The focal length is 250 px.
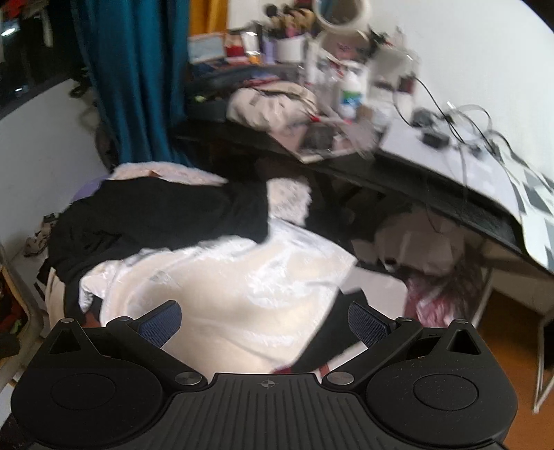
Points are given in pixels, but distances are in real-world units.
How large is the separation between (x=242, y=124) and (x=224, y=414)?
2.244 feet

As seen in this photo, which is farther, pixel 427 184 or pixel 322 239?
pixel 322 239

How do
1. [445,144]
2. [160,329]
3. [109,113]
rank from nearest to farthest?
[160,329] → [445,144] → [109,113]

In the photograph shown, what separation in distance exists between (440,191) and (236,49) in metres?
0.796

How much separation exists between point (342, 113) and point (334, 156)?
0.256 meters

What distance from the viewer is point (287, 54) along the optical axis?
68.2 centimetres

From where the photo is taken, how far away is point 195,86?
65.5 centimetres

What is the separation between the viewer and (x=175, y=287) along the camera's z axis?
34.3 centimetres

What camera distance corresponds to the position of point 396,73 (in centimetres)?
61.6

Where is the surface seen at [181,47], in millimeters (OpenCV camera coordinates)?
(-229, -543, 540)

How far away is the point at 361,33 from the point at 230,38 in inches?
17.90

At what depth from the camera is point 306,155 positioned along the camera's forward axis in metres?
0.520

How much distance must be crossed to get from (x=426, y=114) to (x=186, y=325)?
93.4 centimetres

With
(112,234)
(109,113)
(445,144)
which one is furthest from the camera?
(109,113)

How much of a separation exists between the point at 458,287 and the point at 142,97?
50.75 inches

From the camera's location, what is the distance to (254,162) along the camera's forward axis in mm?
1043

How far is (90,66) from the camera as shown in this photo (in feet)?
1.481

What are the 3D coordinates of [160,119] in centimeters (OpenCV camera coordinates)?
(-31.3, -36.7, 67.0)

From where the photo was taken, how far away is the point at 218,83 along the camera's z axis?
0.633 meters

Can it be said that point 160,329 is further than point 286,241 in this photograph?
No

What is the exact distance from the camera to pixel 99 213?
1.501 feet

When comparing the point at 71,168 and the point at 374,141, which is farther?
the point at 71,168

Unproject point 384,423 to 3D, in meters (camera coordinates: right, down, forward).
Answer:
(0.025, 0.037, 0.039)
